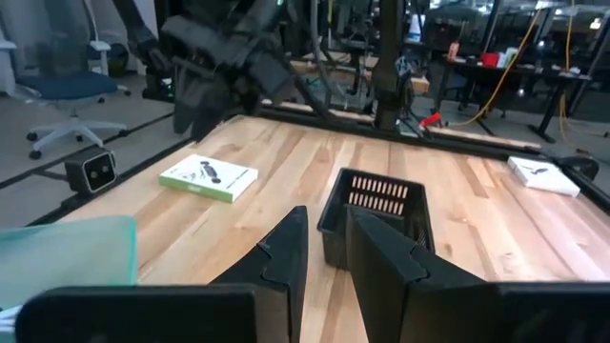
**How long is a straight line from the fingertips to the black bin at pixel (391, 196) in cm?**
About 33.1 centimetres straight-line.

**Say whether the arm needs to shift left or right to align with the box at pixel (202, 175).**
That's left.

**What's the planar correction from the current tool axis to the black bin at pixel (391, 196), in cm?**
Move the gripper 10.7 centimetres right and 12.8 centimetres down.

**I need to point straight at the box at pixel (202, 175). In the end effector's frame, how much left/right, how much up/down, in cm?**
The sideways and vertical offset from the gripper's axis to the box at pixel (202, 175) is 15.8 centimetres left and 11.2 centimetres down.

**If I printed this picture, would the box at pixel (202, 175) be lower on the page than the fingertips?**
No.

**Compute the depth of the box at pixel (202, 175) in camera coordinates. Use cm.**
About 44.8 centimetres.

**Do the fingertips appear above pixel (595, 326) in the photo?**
Yes.

